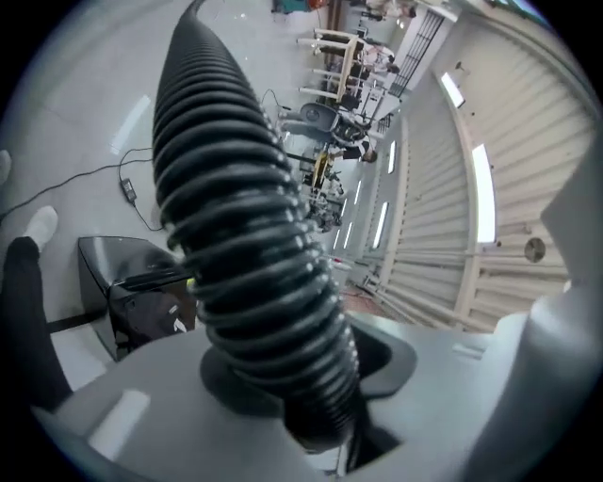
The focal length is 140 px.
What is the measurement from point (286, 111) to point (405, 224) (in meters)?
3.104

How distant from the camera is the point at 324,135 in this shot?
1.601m

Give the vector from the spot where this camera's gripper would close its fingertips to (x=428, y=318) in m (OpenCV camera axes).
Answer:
(1.519, 0.912, 1.189)

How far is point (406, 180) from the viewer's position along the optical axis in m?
2.922

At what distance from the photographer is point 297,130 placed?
1612mm

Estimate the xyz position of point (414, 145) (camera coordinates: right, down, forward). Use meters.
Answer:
(2.807, -2.473, 2.704)

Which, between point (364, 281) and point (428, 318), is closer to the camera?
point (428, 318)

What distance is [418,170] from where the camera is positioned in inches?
98.51

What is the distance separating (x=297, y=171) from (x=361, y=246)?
3.227 metres

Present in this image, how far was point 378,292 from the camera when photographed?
8.220 feet

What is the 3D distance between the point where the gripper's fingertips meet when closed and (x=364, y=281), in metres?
3.677

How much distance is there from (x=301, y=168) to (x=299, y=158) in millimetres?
2233

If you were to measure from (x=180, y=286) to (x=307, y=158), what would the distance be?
227.0cm

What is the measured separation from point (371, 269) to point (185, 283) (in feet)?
12.225

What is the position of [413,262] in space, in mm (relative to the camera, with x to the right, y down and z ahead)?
(1996, 391, 2243)

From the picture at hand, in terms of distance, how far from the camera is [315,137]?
5.496 ft

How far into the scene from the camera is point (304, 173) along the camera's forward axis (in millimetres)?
4402

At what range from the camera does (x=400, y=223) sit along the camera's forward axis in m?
2.880

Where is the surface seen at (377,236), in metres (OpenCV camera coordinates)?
(1.730, -0.104, 3.186)

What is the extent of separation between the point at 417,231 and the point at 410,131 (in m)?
3.091

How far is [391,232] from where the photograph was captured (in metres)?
2.929
